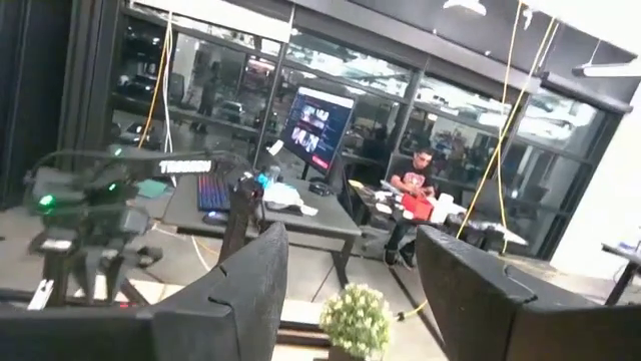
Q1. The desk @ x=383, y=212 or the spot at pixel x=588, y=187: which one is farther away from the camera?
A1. the spot at pixel x=588, y=187

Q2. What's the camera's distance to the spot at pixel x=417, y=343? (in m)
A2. 2.356 metres

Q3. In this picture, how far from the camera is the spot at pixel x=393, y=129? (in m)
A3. 3.861 metres

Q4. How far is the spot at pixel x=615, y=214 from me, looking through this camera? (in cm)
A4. 414.4 centimetres

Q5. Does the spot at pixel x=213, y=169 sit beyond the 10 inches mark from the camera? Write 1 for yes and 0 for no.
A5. 1

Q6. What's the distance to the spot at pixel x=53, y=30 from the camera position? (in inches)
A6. 87.8 inches

